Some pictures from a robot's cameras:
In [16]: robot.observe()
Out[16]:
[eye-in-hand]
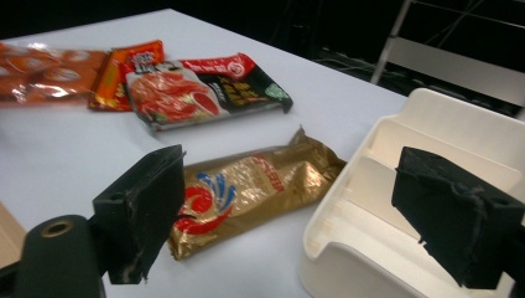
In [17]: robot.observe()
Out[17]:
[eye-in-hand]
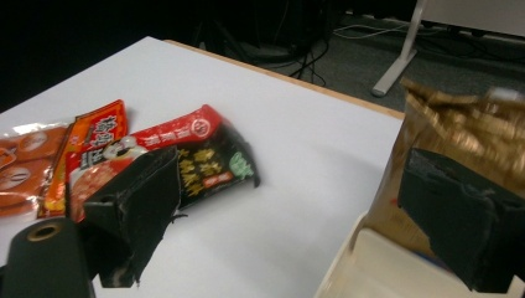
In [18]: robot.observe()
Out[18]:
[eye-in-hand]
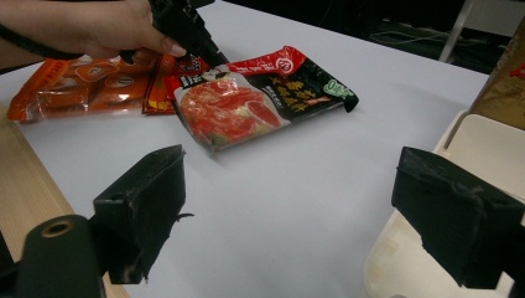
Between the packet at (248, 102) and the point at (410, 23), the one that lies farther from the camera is the point at (410, 23).
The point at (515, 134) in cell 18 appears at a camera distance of 217 mm.
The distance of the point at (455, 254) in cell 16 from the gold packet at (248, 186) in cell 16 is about 185 mm.
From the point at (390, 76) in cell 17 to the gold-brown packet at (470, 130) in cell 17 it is 1517 mm.
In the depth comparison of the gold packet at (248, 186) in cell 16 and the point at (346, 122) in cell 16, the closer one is the gold packet at (248, 186) in cell 16.
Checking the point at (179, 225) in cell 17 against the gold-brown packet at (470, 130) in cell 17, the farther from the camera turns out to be the point at (179, 225) in cell 17.
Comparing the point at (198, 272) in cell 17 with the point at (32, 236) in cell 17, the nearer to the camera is the point at (32, 236) in cell 17.
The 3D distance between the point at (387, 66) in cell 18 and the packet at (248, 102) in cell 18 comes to 243 mm.
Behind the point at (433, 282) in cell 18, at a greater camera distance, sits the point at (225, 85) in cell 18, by 148 mm.
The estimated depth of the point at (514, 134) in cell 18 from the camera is 217 mm.
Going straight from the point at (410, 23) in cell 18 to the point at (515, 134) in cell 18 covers 2171 mm.
